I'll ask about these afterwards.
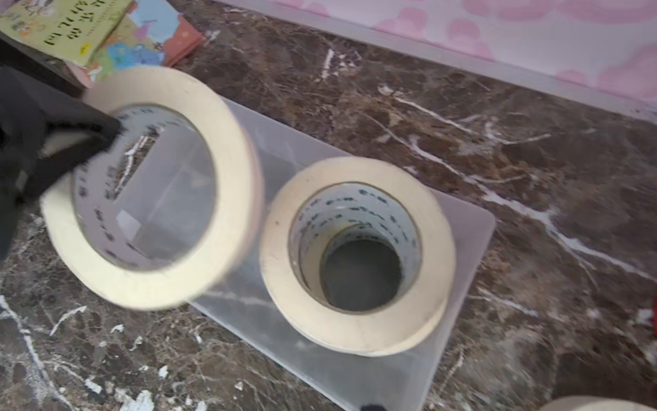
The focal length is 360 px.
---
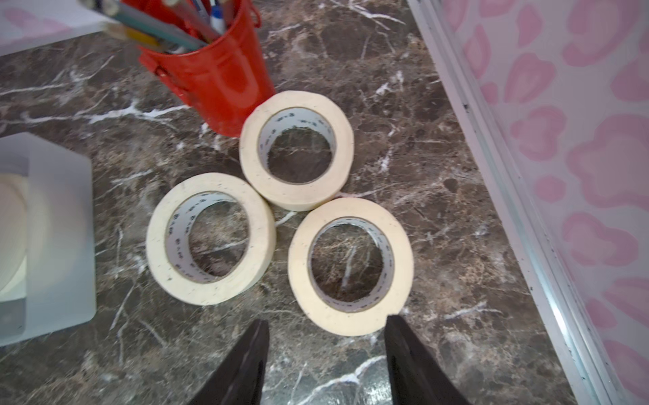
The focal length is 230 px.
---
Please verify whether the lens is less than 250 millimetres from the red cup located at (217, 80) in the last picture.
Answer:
yes
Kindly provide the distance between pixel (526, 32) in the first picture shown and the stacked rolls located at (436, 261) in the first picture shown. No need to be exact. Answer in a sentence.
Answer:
As the crow flies, pixel (526, 32) in the first picture shown to the stacked rolls located at (436, 261) in the first picture shown is 294 millimetres.
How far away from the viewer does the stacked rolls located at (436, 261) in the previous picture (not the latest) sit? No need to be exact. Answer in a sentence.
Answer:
The distance from the camera to the stacked rolls located at (436, 261) in the previous picture (not the latest) is 228 millimetres.
